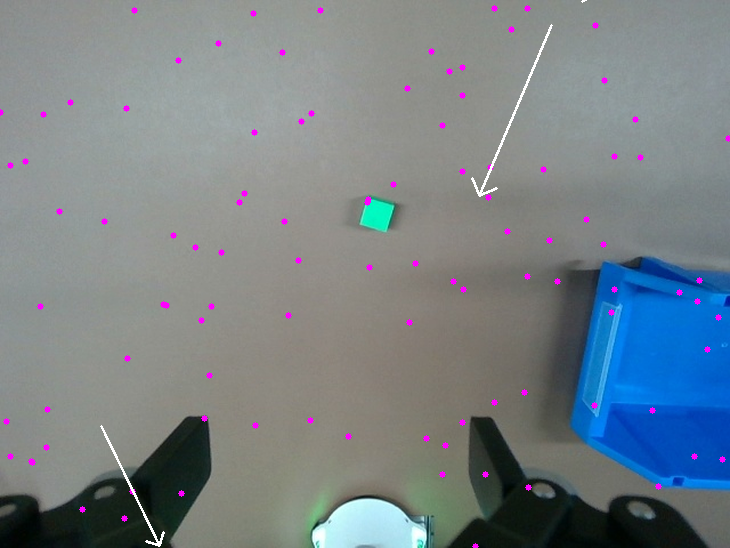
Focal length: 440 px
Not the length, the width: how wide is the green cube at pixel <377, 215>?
In reality, the green cube at pixel <377, 215> is 3.7 cm wide.
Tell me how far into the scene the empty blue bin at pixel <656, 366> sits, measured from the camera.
The estimated depth of the empty blue bin at pixel <656, 366> from the camera is 61.4 cm.
